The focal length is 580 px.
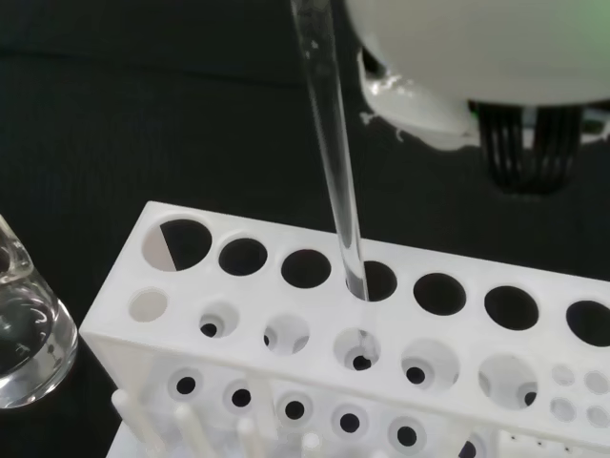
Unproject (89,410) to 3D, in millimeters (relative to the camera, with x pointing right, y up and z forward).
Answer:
(-114, -95, 307)

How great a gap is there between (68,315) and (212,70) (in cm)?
24.3

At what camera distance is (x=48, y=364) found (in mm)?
302

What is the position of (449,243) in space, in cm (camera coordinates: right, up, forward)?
(8.9, -0.9, 36.8)

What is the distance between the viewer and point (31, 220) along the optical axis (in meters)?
0.387

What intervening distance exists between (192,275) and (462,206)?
0.675ft

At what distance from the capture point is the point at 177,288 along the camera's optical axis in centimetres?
24.7

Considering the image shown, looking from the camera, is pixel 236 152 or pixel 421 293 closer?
pixel 421 293

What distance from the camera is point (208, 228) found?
0.268 m

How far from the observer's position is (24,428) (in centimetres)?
30.2

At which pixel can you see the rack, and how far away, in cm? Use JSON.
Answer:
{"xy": [400, 334], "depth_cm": 23.2}

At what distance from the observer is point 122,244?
374 mm

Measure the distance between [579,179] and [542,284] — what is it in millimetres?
184

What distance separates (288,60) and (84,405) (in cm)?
30.7

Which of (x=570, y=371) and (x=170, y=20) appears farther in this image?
(x=170, y=20)

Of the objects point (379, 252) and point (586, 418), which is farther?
point (379, 252)

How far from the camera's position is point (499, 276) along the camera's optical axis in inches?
9.74

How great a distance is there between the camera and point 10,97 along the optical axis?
1.517 ft
